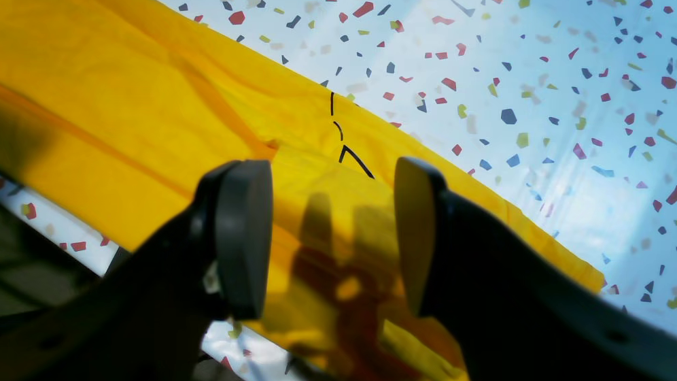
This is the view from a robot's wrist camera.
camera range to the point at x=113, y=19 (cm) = 30.5
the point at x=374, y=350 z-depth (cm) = 27.7
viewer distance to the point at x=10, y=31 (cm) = 29.2
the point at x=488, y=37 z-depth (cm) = 34.5
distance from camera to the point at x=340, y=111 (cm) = 31.0
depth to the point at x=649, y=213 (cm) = 32.9
